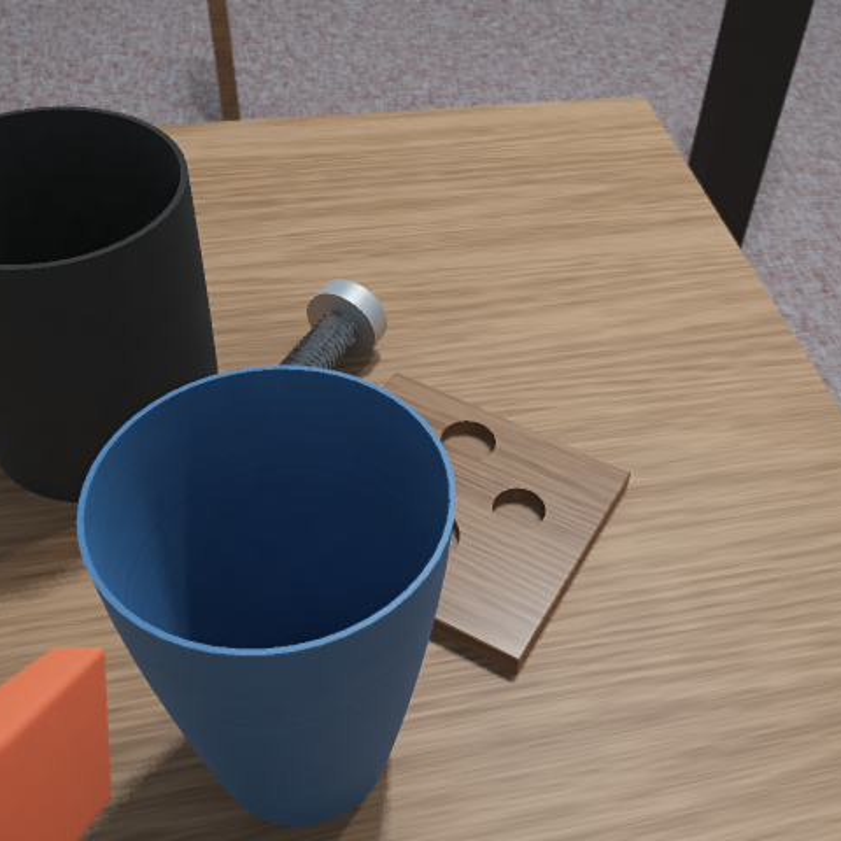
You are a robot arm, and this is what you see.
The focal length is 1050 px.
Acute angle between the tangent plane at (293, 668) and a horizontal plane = 87 deg
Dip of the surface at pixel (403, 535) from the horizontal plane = 84 deg
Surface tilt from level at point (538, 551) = 0 deg
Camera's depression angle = 47 deg
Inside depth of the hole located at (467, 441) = 0.6 cm
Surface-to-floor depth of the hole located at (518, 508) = 0.6 cm
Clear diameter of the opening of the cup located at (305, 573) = 7.6 cm
